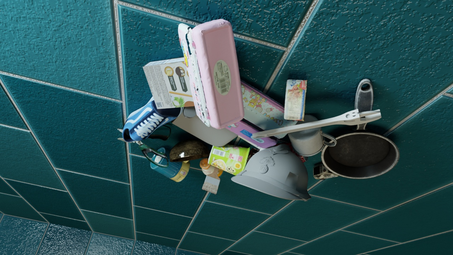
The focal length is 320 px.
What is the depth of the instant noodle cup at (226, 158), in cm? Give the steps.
Edges: (210, 152), (246, 162)
Real span: about 11.4 cm
Span in the image = sqrt((246 - 210)^2 + (162 - 152)^2) = 37 px
Depth = focal length * real span / span in the image = 320 * 11.4 / 37 = 98.6 cm
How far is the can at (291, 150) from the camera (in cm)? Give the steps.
Edges: (276, 144), (306, 159)
Real span: about 9.5 cm
Span in the image = sqrt((306 - 276)^2 + (159 - 144)^2) = 34 px
Depth = focal length * real span / span in the image = 320 * 9.5 / 34 = 89.4 cm
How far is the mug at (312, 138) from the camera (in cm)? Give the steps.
Edges: (304, 115), (333, 145)
Real span: about 10.3 cm
Span in the image = sqrt((333 - 304)^2 + (145 - 115)^2) = 42 px
Depth = focal length * real span / span in the image = 320 * 10.3 / 42 = 78.5 cm
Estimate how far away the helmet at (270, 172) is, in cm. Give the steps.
Edges: (237, 174), (309, 198)
Real span: about 18.9 cm
Span in the image = sqrt((309 - 237)^2 + (198 - 174)^2) = 76 px
Depth = focal length * real span / span in the image = 320 * 18.9 / 76 = 79.6 cm
